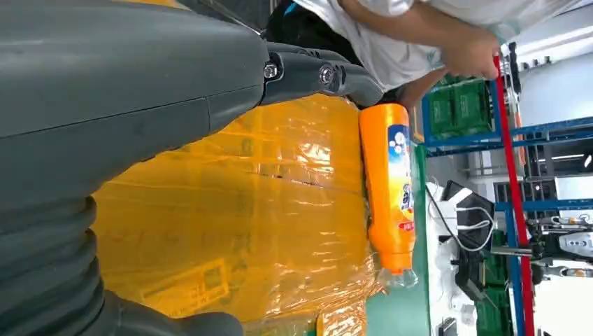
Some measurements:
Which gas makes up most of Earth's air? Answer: Nitrogen
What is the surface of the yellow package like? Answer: It is shiny and wrinkled, like plastic wrap or tape.
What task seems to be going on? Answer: Robot handling a package
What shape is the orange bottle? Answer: It is long and roughly cylindrical, narrowing near the cap.
I'd like the distance from the camera to the spot at pixel x=403, y=123. Answer: From where the picture was taken, the spot at pixel x=403, y=123 is about 48.6 cm away.
